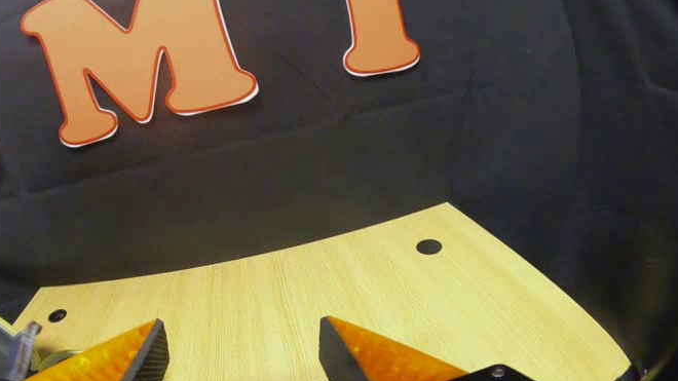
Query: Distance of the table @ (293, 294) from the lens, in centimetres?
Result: Close to 59.4 cm.
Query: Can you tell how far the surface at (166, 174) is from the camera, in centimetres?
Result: Looks like 54.0 cm.
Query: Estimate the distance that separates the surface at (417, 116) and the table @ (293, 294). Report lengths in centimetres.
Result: The distance is about 46.3 cm.
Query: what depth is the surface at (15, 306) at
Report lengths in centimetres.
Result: The depth is 52.3 cm.
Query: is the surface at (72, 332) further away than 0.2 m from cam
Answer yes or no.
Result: yes
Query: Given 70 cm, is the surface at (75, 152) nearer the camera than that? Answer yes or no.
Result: yes
